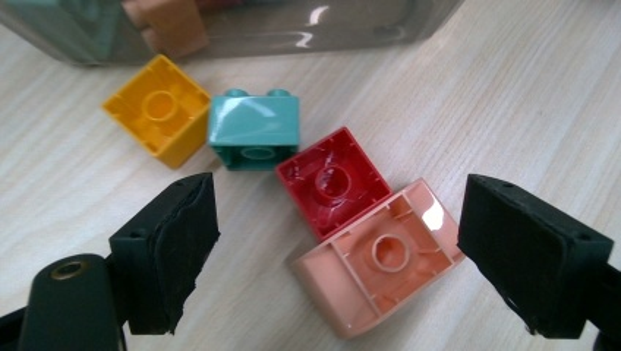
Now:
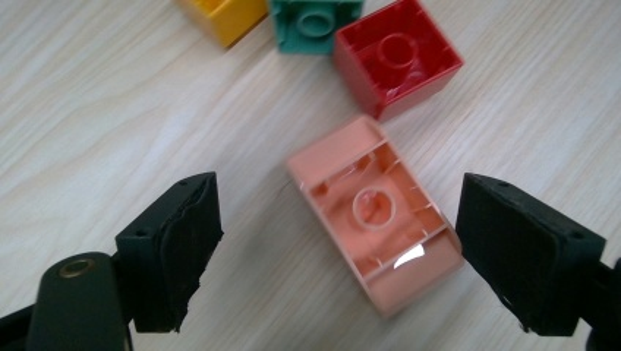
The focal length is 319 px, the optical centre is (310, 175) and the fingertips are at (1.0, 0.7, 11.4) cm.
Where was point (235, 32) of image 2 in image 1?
[182, 157]
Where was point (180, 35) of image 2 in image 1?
[131, 155]
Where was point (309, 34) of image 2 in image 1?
[253, 158]
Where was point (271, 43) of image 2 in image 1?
[220, 160]
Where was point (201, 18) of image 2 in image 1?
[146, 150]
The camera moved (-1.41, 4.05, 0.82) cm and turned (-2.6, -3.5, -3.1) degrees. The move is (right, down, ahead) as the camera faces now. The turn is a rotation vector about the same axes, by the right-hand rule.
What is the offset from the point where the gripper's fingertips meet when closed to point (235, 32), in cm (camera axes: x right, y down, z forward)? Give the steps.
Match in image 1: (182, 157)
Lens distortion: small
Without the rotation = (182, 157) rotated by (2.6, 3.5, 3.1) degrees = (205, 137)
Shift in y = 137 - 32 = 105 px
Pixels from centre = 137 - 175 = -38 px
Depth = (focal length · move down - pixels from centre · move ahead) / shift = (319 · 4.05 - (-38) · 0.82) / 105 = (1291.95 - (-31.16)) / 105 = 1323.11 / 105 = 12.6 cm
Right of the camera = (x - centre x) · depth / focal length = (235 - 310) · 12.6 / 319 = -3.0 cm
Down from the camera = (y - centre y) · depth / focal length = (32 - 175) · 12.6 / 319 = -5.6 cm
From the fingertips = (right, down, depth) - fingertips = (-3.0, -5.6, 12.6) - (1.0, 0.7, 11.4) = (-4.0, -6.3, 1.2) cm
Between the fingers? no
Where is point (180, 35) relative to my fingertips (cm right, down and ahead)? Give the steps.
Match in image 1: (131, 155)
Lens distortion: small
Without the rotation = (131, 155) rotated by (2.6, 3.5, 3.1) degrees = (157, 132)
Shift in y = 132 - 35 = 97 px
Pixels from centre = 132 - 175 = -43 px
Depth = (focal length · move down - pixels from centre · move ahead) / shift = (319 · 4.05 - (-43) · 0.82) / 97 = (1291.95 - (-35.26)) / 97 = 1327.21 / 97 = 13.7 cm
Right of the camera = (x - centre x) · depth / focal length = (180 - 310) · 13.7 / 319 = -5.6 cm
Down from the camera = (y - centre y) · depth / focal length = (35 - 175) · 13.7 / 319 = -6.0 cm
From the fingertips = (right, down, depth) - fingertips = (-5.6, -6.0, 13.7) - (1.0, 0.7, 11.4) = (-6.6, -6.7, 2.3) cm
Between the fingers? no
